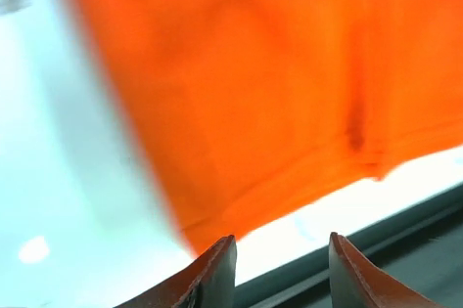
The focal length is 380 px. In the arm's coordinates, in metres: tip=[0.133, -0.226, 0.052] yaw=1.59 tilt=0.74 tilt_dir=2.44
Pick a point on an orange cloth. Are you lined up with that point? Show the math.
Orange cloth: pixel (275, 84)
Where the gripper would land if lowered straight down: (245, 219)
Error right in the image ≈ 0.016 m
Error up in the image ≈ 0.058 m
Image right, in the arm's axes = (cos(yaw), sin(yaw)) = (cos(1.59), sin(1.59)) = (-0.019, 1.000)
Image up, in the arm's axes = (-sin(yaw), cos(yaw)) = (-1.000, -0.019)
Move = error right × image right + error up × image up = 0.016 × (-0.019, 1.000) + 0.058 × (-1.000, -0.019) = (-0.058, 0.015) m
New position = tip + move = (0.133, -0.226) + (-0.058, 0.015) = (0.075, -0.211) m
Length of the move = √((-0.058)² + 0.015²) = 0.060 m
Lined up (within 0.02 m)? 0.060 ≥ 0.02, so no
